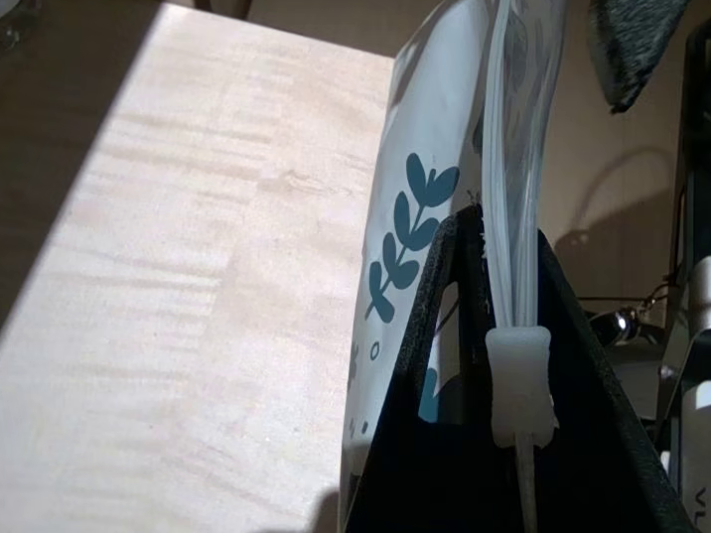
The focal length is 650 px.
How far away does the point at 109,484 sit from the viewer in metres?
0.261

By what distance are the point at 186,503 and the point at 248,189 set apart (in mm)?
139

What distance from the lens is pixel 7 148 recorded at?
314mm

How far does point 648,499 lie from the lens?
6.7cm

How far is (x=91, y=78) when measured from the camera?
0.330 metres

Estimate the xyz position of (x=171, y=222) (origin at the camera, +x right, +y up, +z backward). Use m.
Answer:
(-0.082, 0.020, -0.303)

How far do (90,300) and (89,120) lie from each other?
9.1 centimetres

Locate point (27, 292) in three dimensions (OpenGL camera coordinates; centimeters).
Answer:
(-13.7, -1.1, -28.9)

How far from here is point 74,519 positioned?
257mm

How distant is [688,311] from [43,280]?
1.223 feet

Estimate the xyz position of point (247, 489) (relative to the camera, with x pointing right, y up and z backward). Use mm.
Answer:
(-41, -88, -262)

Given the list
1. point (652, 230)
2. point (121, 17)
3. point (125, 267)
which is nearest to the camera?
point (125, 267)

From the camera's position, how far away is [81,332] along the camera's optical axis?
283 mm

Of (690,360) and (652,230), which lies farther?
(652,230)

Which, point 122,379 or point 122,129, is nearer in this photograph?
point 122,379

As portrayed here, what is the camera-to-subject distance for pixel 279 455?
10.52 inches

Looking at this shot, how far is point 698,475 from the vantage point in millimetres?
356

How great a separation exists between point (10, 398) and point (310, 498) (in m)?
0.125

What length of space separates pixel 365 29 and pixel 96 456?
47.65 inches

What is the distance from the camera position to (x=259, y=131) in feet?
1.058

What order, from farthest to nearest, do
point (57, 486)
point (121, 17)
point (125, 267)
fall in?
point (121, 17) → point (125, 267) → point (57, 486)

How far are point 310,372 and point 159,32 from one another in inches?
7.66

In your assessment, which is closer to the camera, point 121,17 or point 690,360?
point 121,17
